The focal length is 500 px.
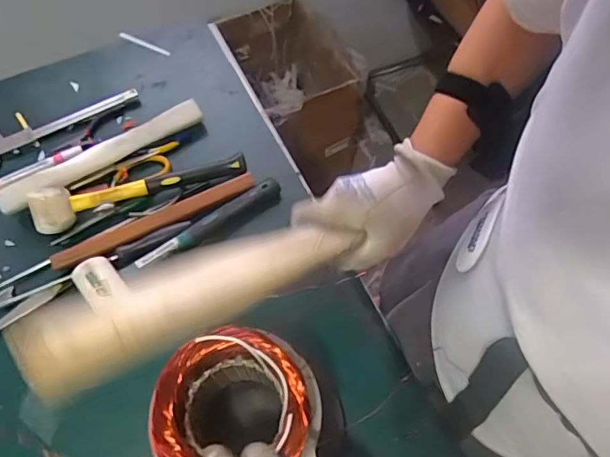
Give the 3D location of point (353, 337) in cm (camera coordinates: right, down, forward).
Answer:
(5.9, 13.3, 60.7)

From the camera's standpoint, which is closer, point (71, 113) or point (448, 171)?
point (448, 171)

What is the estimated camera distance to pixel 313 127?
1321 millimetres

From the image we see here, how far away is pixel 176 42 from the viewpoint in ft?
2.768

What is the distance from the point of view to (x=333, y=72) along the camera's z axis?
1.392 meters

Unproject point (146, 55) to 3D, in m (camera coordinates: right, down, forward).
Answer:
(-0.261, -0.285, 0.825)

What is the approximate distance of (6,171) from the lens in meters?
0.720

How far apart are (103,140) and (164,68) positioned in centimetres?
17.7

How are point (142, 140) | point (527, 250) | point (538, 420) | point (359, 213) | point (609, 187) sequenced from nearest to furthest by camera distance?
point (609, 187) → point (527, 250) → point (538, 420) → point (359, 213) → point (142, 140)

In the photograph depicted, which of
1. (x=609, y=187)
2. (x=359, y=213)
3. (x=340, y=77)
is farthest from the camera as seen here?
(x=340, y=77)

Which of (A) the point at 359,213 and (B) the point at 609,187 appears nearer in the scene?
(B) the point at 609,187

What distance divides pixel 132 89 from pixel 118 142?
11.6 cm

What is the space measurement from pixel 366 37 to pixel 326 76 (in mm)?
467

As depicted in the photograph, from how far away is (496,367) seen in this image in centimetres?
36.6

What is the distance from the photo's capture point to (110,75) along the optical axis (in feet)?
2.609

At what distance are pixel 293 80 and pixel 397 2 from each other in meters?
0.473

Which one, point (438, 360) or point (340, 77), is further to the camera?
point (340, 77)

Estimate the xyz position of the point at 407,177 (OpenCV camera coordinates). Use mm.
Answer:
(89, -45, 438)

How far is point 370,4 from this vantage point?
1704mm

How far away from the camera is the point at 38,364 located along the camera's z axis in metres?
0.292

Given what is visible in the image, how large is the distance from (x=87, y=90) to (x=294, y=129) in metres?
0.548

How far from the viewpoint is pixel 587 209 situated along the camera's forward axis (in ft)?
0.794

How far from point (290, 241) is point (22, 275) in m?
0.439
